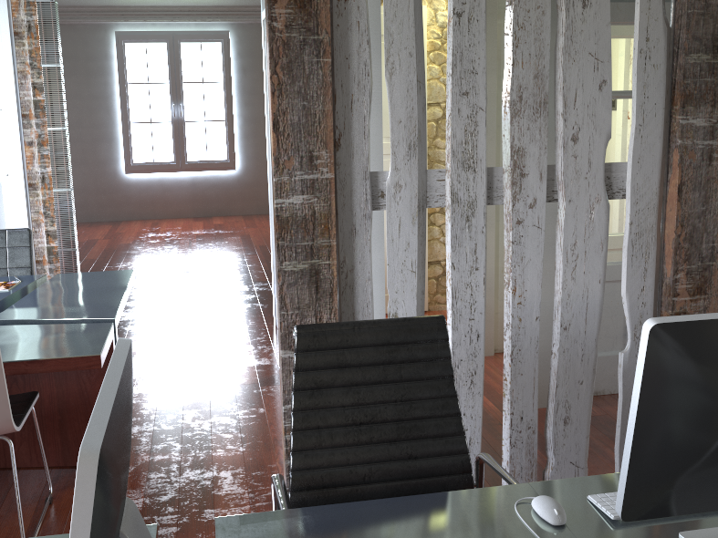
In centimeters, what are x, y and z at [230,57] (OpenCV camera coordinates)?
(-184, -303, 1151)

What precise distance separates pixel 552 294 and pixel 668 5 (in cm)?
158

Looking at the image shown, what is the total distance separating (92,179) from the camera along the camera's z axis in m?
11.6

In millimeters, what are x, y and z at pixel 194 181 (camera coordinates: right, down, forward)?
(-2420, -1285, 11860)

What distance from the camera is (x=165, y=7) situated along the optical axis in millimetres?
11170

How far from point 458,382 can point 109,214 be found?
9.99 m

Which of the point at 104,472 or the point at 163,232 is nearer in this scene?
the point at 104,472

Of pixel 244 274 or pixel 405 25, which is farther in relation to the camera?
pixel 244 274

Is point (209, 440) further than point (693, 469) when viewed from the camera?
Yes

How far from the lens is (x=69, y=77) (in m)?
11.3

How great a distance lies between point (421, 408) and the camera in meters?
2.19

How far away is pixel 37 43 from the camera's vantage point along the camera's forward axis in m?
5.08

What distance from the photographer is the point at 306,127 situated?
2.32 metres

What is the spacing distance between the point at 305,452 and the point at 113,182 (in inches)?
404

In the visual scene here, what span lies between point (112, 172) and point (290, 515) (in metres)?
10.6

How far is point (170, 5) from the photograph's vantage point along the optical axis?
11057 mm

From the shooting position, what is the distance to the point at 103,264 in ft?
27.7

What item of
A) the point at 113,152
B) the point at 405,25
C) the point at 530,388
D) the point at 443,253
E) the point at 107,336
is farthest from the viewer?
the point at 113,152

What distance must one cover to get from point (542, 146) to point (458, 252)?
42cm

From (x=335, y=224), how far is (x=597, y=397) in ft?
8.50

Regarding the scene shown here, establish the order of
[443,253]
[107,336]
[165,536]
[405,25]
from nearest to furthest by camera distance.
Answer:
[405,25] < [165,536] < [107,336] < [443,253]

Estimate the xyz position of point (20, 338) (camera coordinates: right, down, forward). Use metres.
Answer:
(-1.42, 0.29, 3.39)

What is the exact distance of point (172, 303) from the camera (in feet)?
22.1
